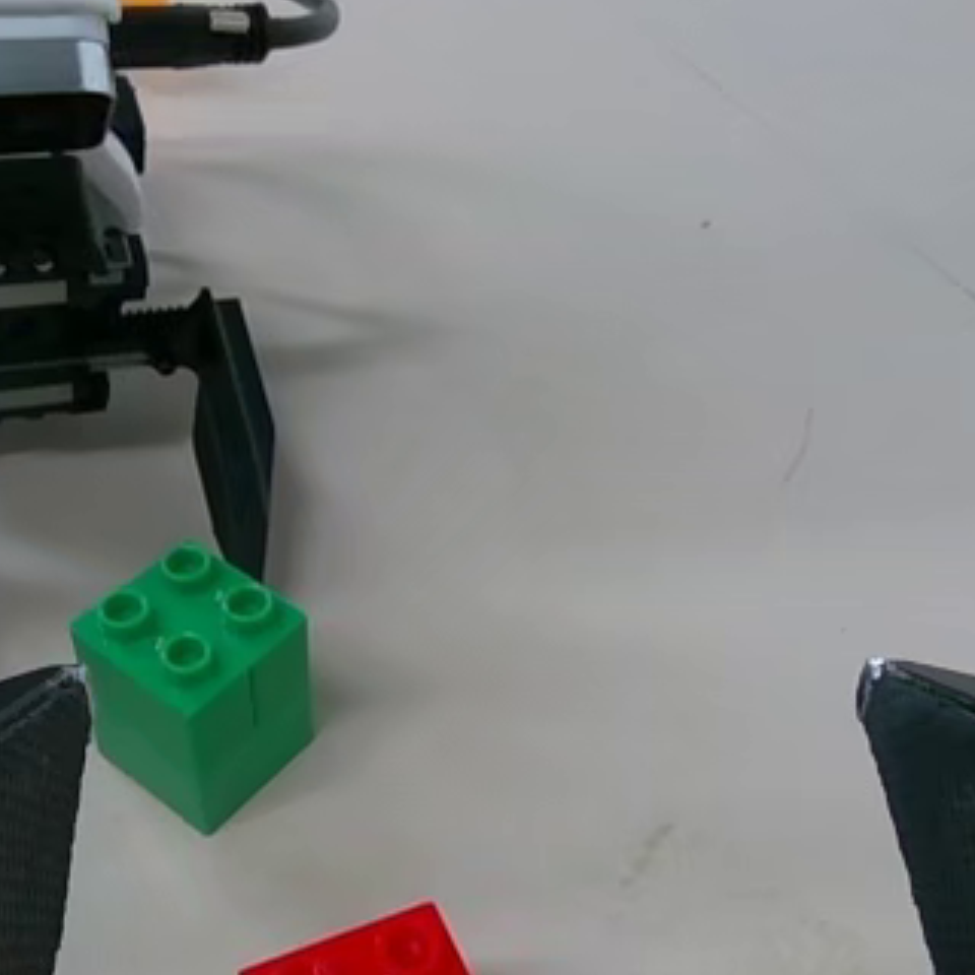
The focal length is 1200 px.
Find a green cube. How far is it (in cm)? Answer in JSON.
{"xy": [190, 653], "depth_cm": 20.4}
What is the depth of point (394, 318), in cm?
32.5
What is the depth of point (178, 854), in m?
0.214
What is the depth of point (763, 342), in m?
0.318
